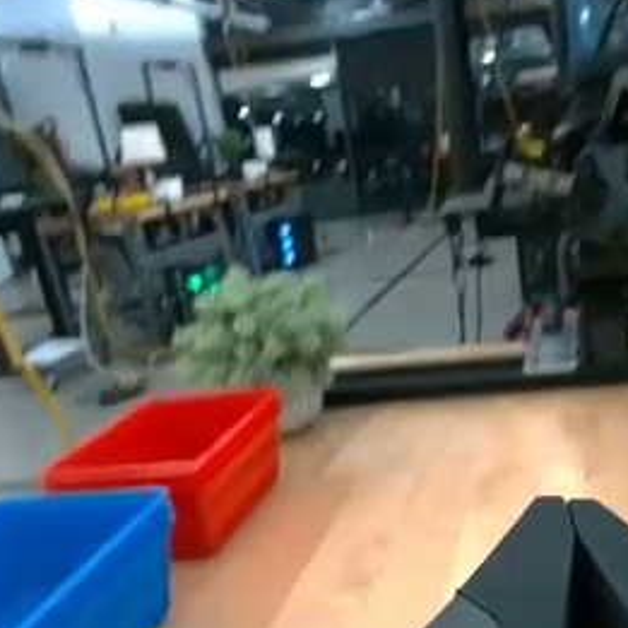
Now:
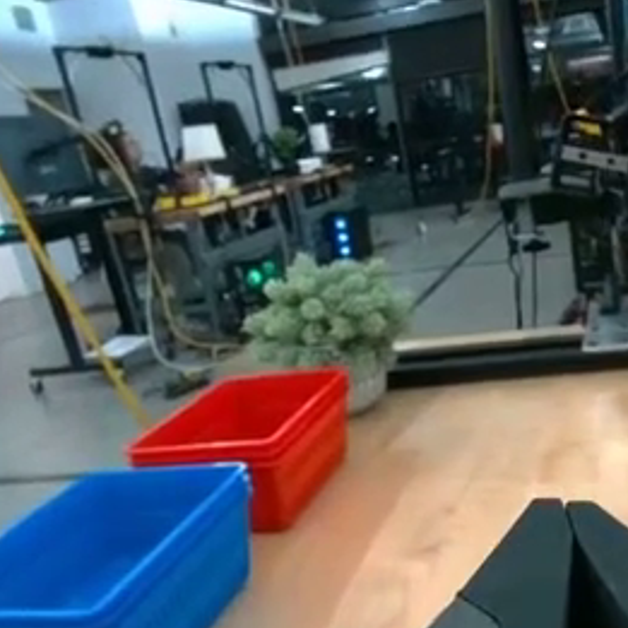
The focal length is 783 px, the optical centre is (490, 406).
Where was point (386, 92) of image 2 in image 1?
[333, 99]
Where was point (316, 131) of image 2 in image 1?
[261, 136]
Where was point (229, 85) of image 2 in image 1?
[172, 86]
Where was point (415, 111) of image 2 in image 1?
[362, 119]
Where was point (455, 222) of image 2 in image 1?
[402, 231]
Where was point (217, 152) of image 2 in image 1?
[158, 154]
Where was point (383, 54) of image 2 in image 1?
[331, 60]
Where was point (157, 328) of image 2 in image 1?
[92, 333]
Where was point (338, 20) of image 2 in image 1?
[284, 26]
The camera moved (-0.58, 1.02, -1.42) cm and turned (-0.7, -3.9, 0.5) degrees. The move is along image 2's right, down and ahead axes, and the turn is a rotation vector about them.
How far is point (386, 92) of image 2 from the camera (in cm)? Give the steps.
Match in image 1: (333, 99)
Lens distortion: small
Without the rotation = (333, 99) rotated by (0.7, 3.9, -0.5) degrees = (384, 93)
Shift in x = 384 - 386 = -2 px, too small to triangulate
Depth ≈ 472.8 cm
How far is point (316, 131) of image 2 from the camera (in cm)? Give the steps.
Match in image 1: (261, 136)
Lens distortion: small
Without the rotation = (261, 136) rotated by (0.7, 3.9, -0.5) degrees = (315, 132)
Shift in x = 315 - 316 = -1 px, too small to triangulate
Depth ≈ 481.1 cm
